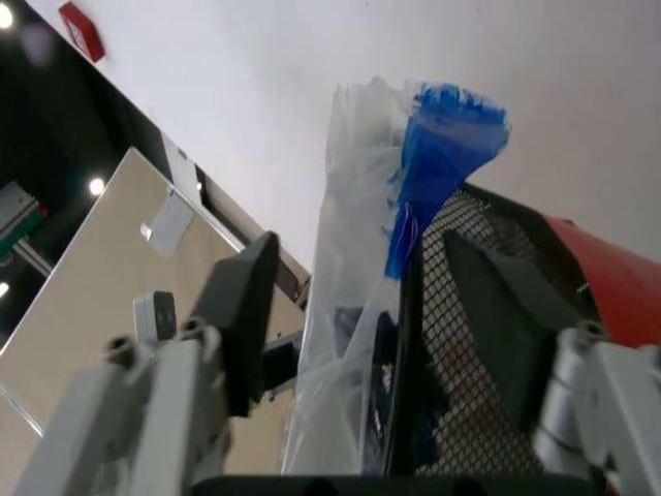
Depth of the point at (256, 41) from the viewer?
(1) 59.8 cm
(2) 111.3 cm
1
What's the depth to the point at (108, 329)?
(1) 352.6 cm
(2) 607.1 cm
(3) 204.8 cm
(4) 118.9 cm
3
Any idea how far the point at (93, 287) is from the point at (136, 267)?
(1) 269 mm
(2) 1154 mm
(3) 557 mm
1
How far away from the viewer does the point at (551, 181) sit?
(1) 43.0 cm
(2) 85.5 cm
1
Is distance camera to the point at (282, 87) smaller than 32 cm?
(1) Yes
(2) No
2
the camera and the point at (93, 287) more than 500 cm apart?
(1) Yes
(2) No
2
